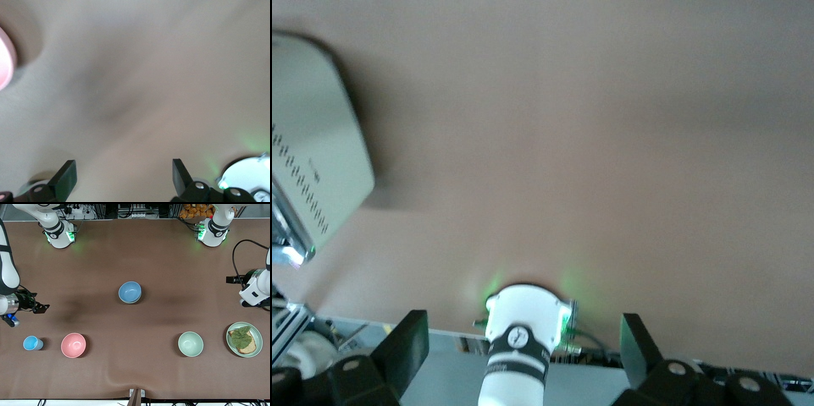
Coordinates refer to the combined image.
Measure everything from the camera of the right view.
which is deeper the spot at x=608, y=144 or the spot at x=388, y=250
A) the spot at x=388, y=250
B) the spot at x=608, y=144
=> A) the spot at x=388, y=250
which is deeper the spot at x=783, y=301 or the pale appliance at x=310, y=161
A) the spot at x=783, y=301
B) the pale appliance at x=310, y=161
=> A) the spot at x=783, y=301
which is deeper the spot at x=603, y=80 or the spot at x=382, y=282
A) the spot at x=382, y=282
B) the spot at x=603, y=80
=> A) the spot at x=382, y=282
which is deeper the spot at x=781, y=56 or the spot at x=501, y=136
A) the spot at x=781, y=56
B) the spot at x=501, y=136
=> B) the spot at x=501, y=136
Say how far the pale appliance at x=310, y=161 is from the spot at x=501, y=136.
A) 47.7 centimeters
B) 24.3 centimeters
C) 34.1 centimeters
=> B) 24.3 centimeters
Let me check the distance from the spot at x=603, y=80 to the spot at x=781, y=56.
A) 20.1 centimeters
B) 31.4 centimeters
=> A) 20.1 centimeters
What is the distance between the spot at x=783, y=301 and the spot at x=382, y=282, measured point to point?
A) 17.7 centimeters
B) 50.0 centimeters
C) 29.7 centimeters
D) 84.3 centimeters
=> D) 84.3 centimeters
